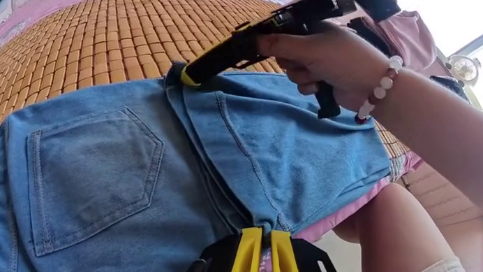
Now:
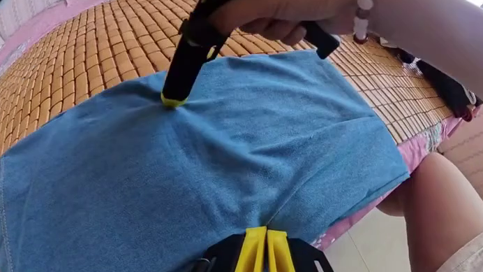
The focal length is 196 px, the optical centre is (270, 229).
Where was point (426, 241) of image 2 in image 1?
[378, 268]
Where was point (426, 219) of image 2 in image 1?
[380, 247]
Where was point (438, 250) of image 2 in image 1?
out of view
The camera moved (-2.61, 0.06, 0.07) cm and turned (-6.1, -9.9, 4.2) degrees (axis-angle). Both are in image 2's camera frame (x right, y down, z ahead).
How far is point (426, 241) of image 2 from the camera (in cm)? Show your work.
Match in image 1: (378, 268)
Lens distortion: too large to triangulate
Estimated depth ≈ 29.1 cm
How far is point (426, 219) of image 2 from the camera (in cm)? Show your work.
Match in image 1: (380, 247)
Lens distortion: too large to triangulate
Estimated depth ≈ 30.2 cm
